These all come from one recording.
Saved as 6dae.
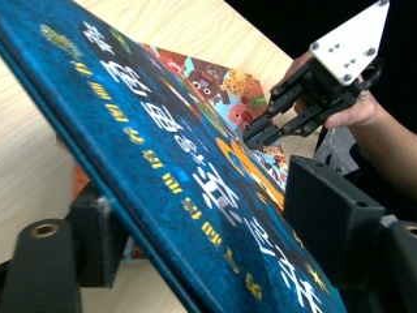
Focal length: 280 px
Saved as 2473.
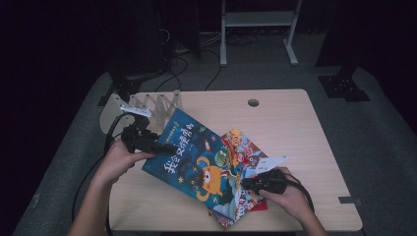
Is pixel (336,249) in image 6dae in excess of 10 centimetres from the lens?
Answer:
Nope.
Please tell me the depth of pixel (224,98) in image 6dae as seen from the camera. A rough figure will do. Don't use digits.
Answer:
Thirty-eight centimetres.
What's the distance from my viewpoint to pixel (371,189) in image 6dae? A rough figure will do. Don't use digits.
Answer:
Fifty-six centimetres.
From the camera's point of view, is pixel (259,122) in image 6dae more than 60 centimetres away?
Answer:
Nope.
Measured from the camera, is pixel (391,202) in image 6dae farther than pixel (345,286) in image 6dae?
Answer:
Yep.
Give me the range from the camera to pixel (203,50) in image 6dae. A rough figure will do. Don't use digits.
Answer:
Forty-seven centimetres.
